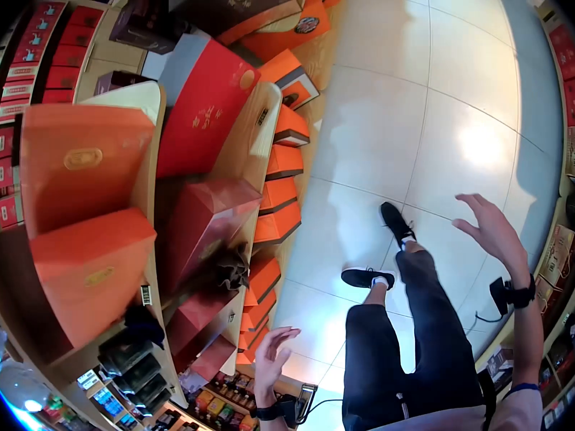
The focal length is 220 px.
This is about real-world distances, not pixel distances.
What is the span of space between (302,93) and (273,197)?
1.432 feet

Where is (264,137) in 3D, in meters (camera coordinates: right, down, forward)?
(-0.067, -0.228, 0.614)

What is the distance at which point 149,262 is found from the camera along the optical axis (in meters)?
0.371

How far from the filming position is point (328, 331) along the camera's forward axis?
124.1 cm

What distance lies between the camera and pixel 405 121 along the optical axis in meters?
0.825

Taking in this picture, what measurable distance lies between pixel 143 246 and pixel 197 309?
35.8 cm

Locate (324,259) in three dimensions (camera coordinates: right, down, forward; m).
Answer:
(0.191, 0.227, 1.114)

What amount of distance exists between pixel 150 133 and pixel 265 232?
1.710ft

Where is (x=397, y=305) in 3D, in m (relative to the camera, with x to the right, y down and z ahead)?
(0.585, 0.475, 1.001)

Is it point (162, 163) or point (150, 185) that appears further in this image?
point (162, 163)

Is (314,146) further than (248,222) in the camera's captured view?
Yes

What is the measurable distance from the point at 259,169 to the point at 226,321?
0.634 m

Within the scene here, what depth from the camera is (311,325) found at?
123.2 cm

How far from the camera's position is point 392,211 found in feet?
2.981

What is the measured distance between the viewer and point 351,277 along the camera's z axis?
1.049 meters

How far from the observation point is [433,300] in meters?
0.391

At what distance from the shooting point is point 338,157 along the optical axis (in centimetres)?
97.6

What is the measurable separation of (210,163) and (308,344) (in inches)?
49.16

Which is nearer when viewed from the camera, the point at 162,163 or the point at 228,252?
the point at 162,163

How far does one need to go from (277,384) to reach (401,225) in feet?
5.419

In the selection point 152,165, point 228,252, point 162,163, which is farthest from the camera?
point 228,252

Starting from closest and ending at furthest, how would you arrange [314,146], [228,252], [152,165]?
[152,165], [228,252], [314,146]

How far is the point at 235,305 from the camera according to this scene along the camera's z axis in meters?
0.800
